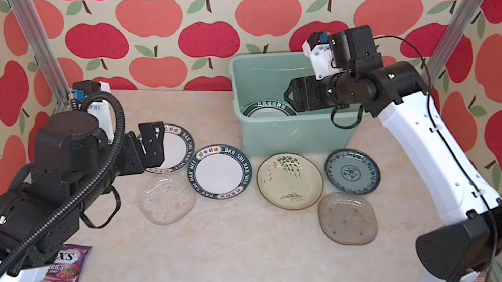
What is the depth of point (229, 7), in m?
1.041
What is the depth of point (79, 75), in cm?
124.0
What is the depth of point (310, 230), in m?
0.930
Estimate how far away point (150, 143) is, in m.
0.542
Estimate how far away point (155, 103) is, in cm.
120.7
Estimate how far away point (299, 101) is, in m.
0.727
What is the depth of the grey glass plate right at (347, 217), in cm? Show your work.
True size ≈ 14.1 cm
Edge pixels: (347, 191), (347, 243)
Size in pixels = 243 - 191 = 52 px
Focal length ≈ 370 px
Distance = focal length · true size / size in pixels = 370 · 14.1 / 52 = 100.3 cm
